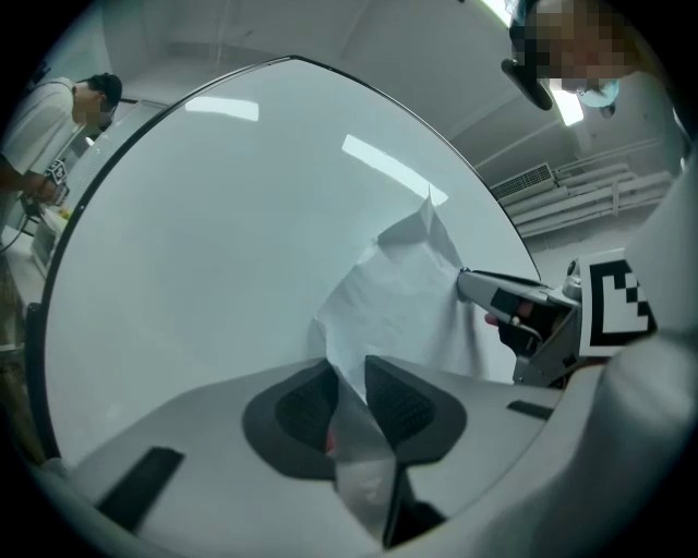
Camera distance of the surface at (336,281)? In mm, please. Roughly 118 mm.
Camera distance of the paper at (405,300)? In mm, please. About 138 mm.
Measure the straight-line distance from the paper at (405,300) to the surface at (424,209). In mm, please. Somewhere around 110 mm.
What is the depth value of the surface at (443,183)? In mm, please. 221 mm or so.
camera to the surface at (285,252) distance pls
In mm, please. Maybe 107 mm.
Roughly how far is the surface at (351,353) from the surface at (308,222) in the actual scene? In mm, please. roughly 103 mm
